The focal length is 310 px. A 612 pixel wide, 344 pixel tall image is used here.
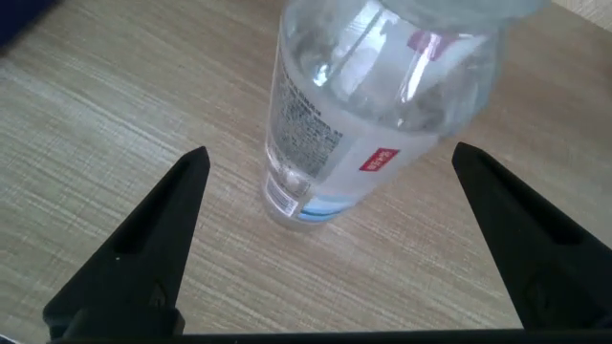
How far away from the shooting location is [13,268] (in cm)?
20.5

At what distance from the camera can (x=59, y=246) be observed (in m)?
0.21

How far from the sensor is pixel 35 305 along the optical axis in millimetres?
202

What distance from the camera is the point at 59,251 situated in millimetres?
211

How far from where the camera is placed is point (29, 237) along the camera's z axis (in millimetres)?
210

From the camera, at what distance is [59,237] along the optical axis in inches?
8.33

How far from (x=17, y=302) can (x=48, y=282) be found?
2.0 cm

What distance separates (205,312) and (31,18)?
0.27 meters

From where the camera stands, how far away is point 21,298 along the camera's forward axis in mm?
202

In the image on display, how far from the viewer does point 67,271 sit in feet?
0.69

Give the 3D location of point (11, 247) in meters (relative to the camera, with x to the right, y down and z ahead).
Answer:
(-0.198, 0.052, 0.208)

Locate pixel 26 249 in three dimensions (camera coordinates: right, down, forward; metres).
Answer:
(-0.189, 0.054, 0.208)

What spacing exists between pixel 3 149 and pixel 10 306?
0.352 ft
